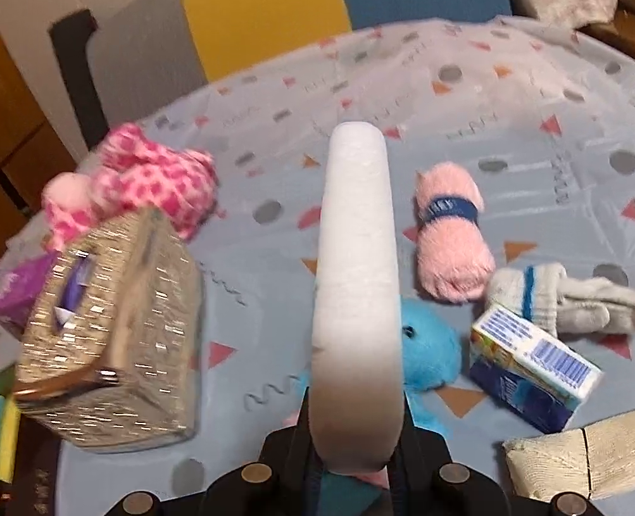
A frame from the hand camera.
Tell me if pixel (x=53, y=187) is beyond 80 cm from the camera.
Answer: No.
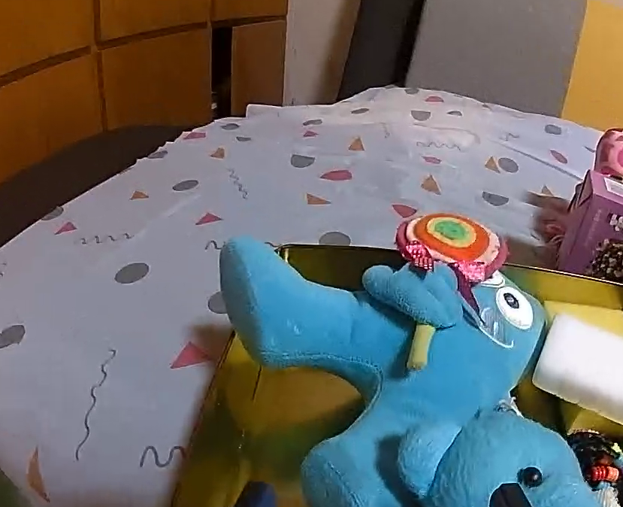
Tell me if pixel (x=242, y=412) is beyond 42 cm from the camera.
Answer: No.
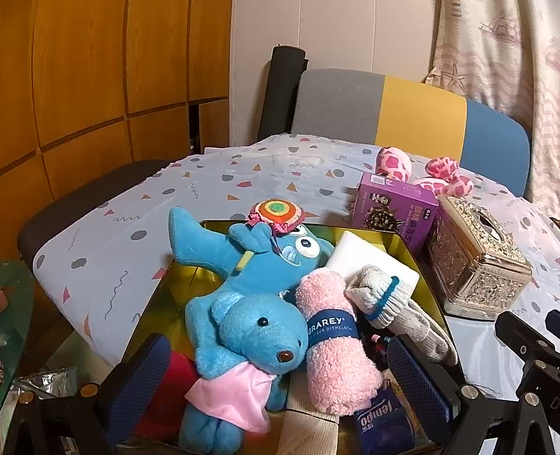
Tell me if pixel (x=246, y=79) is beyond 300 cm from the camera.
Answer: No.
